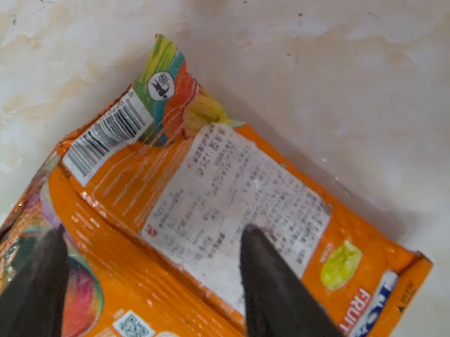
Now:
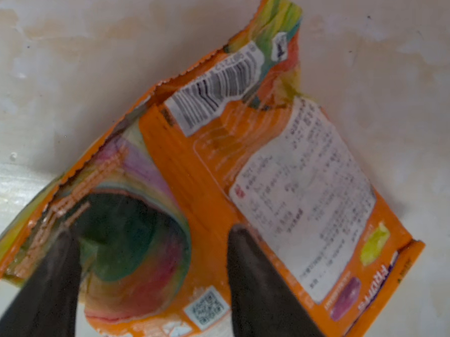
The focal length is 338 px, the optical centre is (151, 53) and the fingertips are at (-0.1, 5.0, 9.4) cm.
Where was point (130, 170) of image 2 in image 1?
[44, 216]
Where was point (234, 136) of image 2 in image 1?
[137, 178]
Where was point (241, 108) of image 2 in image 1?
[143, 150]
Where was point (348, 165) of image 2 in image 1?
[276, 182]
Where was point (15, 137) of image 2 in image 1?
[12, 190]
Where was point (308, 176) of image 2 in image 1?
[225, 199]
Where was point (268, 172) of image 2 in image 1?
[182, 206]
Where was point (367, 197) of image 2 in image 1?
[314, 213]
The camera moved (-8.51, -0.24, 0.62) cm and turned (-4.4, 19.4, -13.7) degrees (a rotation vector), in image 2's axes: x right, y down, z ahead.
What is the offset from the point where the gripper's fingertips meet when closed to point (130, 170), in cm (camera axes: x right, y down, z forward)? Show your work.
Match in image 1: (44, 216)
Lens distortion: small
Without the rotation = (44, 216) rotated by (4.4, -19.4, 13.7) degrees = (-138, 166)
Disparity in x = -138 − 130 = -268 px
Pixels from centre = -138 − 151 = -289 px
Depth = (focal length × move right − pixels from centre × move ahead) / disparity = (338 × (-8.51) − (-289) × 0.62) / (-268) = (-2876.38 − (-179.18)) / (-268) = -2697.2 / (-268) = 10.1 cm
Right of the camera ≈ -0.6 cm
Down from the camera ≈ 3.3 cm
From the fingertips = (right, down, depth) − fingertips = (-0.6, 3.3, 10.1) − (-0.1, 5.0, 9.4) = (-0.5, -1.7, 0.7) cm
Between the fingers? maybe
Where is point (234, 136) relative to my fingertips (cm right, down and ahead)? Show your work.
Match in image 1: (137, 178)
Lens distortion: small
Without the rotation = (137, 178) rotated by (4.4, -19.4, 13.7) degrees = (-10, 137)
Disparity in x = -10 − 234 = -244 px
Pixels from centre = -10 − 151 = -161 px
Depth = (focal length × move right − pixels from centre × move ahead) / disparity = (338 × (-8.51) − (-161) × 0.62) / (-244) = (-2876.38 − (-99.82)) / (-244) = -2776.56 / (-244) = 11.4 cm
Right of the camera ≈ 2.8 cm
Down from the camera ≈ 2.6 cm
From the fingertips = (right, down, depth) − fingertips = (2.8, 2.6, 11.4) − (-0.1, 5.0, 9.4) = (2.9, -2.4, 2.0) cm
Between the fingers? no
